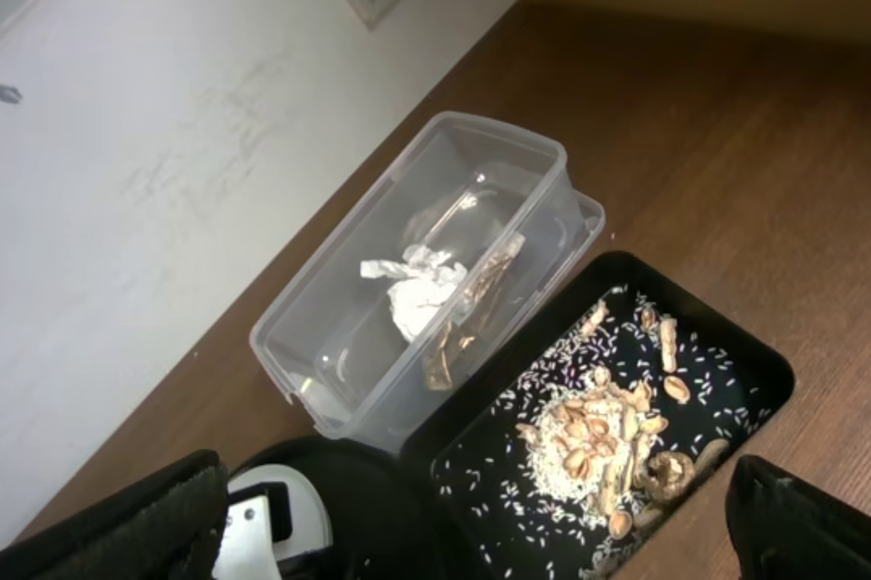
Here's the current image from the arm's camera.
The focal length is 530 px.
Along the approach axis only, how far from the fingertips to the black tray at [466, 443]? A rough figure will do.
30 centimeters
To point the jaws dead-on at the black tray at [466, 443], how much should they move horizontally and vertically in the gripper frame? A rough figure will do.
left: 1 centimeter, down: 25 centimeters
